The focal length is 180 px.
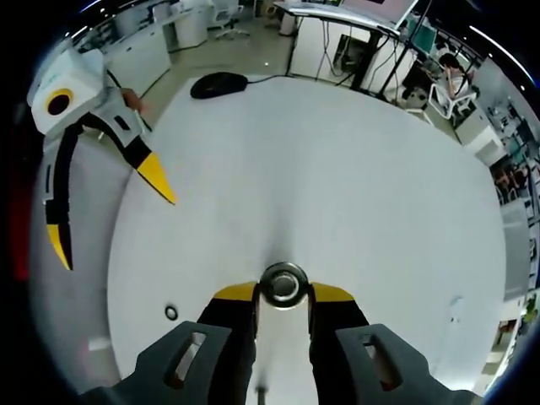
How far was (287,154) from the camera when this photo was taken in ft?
0.769

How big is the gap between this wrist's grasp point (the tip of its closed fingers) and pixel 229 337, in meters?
0.077

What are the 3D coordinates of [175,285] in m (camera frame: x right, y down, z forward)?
(-0.116, 0.091, 0.168)

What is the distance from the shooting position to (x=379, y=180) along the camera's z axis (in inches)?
9.13

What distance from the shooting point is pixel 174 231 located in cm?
18.9

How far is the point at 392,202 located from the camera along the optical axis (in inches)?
8.73

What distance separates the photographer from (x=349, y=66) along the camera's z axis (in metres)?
1.605

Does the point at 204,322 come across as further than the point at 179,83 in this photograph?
No

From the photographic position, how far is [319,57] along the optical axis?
1334 millimetres

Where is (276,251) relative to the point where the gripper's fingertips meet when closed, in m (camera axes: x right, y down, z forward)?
(-0.004, -0.013, 0.065)

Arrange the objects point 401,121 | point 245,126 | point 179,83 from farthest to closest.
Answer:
point 179,83, point 401,121, point 245,126

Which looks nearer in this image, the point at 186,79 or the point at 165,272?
the point at 165,272

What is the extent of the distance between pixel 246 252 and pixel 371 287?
15.6cm

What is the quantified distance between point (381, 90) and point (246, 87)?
5.797 feet

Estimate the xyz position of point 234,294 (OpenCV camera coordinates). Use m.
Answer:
(-0.022, 0.046, 0.084)

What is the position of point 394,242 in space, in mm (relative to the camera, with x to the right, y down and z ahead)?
(160, 49, 201)

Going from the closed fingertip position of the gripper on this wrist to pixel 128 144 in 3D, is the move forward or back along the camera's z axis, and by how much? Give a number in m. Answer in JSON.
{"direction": "back", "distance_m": 0.020}

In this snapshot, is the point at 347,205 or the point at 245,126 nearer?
the point at 347,205

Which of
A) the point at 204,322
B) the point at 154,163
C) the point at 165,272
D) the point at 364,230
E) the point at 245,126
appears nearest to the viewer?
the point at 204,322

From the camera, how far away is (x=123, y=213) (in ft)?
0.623

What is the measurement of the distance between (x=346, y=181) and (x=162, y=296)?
27.6cm

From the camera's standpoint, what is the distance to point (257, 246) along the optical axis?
191 millimetres

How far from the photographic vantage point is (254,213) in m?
0.204

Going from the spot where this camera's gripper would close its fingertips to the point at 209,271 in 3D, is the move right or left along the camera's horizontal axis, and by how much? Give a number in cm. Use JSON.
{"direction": "left", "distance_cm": 7.7}

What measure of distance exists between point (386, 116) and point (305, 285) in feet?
1.200

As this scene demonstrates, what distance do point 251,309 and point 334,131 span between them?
271mm

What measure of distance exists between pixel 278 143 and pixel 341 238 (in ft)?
0.494
